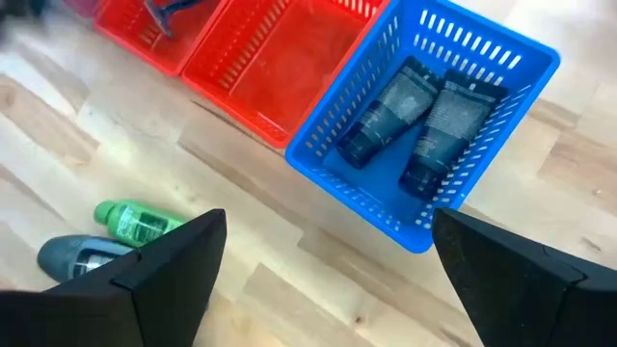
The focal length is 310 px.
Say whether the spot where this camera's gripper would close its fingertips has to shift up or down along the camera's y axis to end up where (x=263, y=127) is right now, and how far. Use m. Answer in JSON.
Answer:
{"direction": "up", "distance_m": 0.054}

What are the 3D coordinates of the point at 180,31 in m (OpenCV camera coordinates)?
(-0.127, -0.143, 0.317)

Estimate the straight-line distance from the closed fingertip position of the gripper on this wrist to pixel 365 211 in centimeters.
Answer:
10.3

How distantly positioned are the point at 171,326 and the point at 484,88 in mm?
255

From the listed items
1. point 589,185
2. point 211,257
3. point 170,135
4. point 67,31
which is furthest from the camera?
point 67,31

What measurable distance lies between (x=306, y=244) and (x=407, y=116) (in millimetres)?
133

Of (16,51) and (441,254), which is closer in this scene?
(441,254)

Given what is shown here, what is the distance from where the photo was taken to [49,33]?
36.6cm

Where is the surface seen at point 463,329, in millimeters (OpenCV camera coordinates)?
(117, 118, 233)

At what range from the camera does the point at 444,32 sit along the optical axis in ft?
0.75

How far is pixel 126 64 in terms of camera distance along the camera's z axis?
0.33 metres

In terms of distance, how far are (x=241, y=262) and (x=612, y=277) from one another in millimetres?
252

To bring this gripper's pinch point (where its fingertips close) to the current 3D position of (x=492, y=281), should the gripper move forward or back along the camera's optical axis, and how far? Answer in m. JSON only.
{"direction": "back", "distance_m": 0.030}

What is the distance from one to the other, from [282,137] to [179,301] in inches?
7.56

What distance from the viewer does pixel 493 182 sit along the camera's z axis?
0.791 ft

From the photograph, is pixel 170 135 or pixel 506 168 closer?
pixel 506 168

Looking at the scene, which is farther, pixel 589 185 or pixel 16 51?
pixel 16 51

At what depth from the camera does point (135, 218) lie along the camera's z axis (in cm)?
27.6

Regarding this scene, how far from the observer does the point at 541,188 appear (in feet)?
0.77

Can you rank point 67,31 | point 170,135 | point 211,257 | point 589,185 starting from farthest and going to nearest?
point 67,31, point 170,135, point 589,185, point 211,257

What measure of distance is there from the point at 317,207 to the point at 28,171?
12.82 inches

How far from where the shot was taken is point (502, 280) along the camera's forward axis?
7.5cm

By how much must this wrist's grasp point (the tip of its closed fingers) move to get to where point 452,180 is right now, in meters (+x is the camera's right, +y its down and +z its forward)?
(0.093, -0.012, 0.113)

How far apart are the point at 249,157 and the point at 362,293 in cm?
15.2

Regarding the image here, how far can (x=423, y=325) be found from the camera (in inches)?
9.40

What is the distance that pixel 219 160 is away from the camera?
295 millimetres

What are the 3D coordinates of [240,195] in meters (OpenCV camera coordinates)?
(-0.060, 0.021, 0.286)
